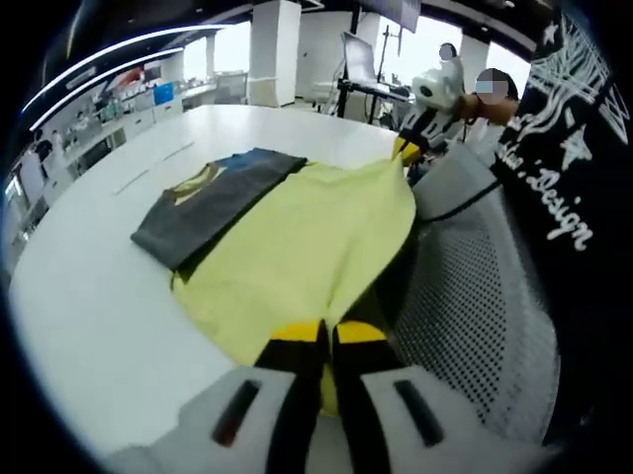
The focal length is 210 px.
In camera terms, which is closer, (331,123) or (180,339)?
(180,339)

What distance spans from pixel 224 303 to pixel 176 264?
8.8 centimetres

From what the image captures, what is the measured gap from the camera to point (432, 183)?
222 mm

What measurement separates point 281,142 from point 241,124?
10.00 inches

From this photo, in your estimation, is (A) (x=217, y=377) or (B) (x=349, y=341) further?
(A) (x=217, y=377)

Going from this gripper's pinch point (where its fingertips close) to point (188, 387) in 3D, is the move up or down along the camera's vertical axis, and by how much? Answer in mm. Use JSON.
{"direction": "down", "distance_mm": 101}

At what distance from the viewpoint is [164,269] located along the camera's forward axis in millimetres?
215

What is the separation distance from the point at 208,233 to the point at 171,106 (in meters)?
2.607

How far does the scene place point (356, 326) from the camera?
0.104 metres

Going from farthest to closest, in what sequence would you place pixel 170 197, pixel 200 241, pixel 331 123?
pixel 331 123 → pixel 170 197 → pixel 200 241

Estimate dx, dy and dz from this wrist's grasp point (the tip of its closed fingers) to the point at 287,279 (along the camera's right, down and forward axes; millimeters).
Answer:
(-38, 0, 93)

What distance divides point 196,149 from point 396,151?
51.4 centimetres

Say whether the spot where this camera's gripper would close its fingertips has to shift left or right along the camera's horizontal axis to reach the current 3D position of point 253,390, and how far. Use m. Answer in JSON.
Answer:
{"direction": "left", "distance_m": 0.023}

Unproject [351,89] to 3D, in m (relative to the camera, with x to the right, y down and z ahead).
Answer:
(0.118, -0.644, 0.770)

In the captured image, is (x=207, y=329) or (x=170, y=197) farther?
(x=170, y=197)

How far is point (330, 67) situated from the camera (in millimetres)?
3749

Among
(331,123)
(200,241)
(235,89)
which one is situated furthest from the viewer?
(235,89)

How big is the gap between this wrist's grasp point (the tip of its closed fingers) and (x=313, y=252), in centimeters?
12.1

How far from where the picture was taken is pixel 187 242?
0.238m

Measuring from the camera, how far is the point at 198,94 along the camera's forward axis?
1.999 m

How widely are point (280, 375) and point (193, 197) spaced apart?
350 millimetres

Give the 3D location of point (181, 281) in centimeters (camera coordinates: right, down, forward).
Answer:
(-17.5, 6.0, 20.6)

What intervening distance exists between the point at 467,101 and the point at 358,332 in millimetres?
384

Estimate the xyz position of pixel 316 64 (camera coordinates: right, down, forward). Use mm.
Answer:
(-221, -4024, 3790)

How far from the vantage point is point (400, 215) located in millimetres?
177

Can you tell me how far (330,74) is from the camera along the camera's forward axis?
388.2 cm

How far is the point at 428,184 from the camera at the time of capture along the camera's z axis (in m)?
0.230
